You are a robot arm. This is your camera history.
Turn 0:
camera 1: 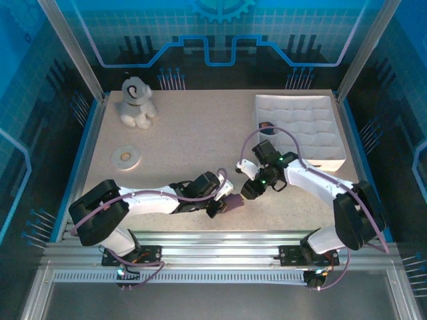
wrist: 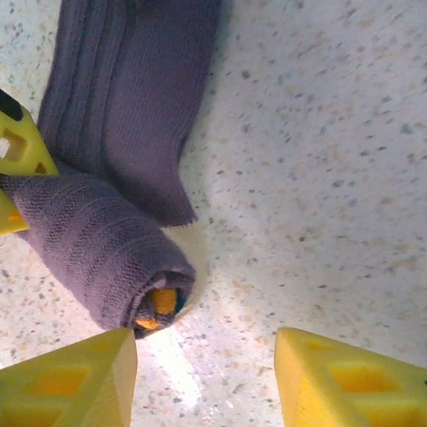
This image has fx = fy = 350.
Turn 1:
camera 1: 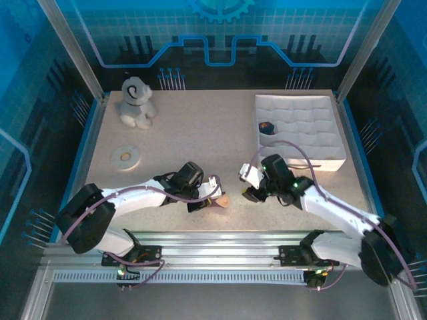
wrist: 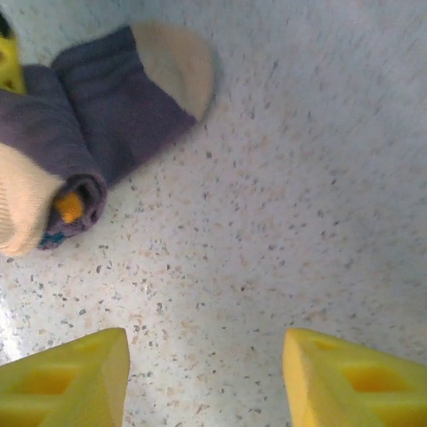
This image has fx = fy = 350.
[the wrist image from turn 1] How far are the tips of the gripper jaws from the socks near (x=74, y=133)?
10.5 cm.
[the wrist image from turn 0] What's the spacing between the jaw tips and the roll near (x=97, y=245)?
5.2 cm.
